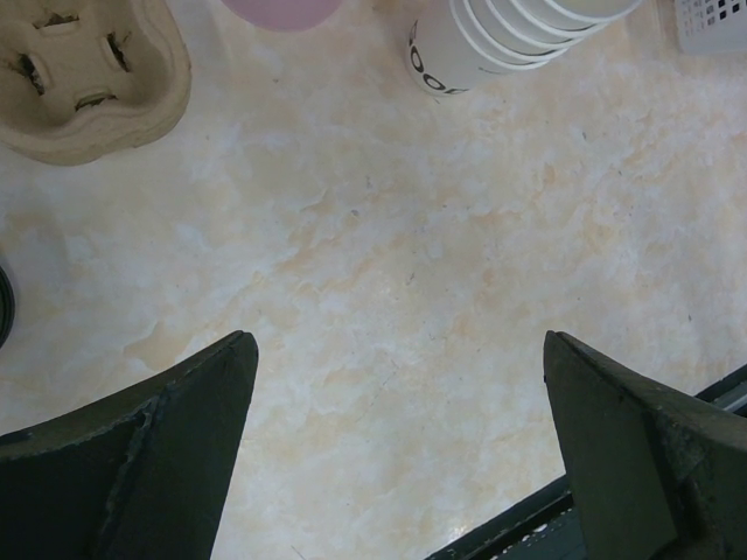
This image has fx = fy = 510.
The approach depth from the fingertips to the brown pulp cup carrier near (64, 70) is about 18.9 cm.
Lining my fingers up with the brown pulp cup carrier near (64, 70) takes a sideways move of 18.8 cm to the left.
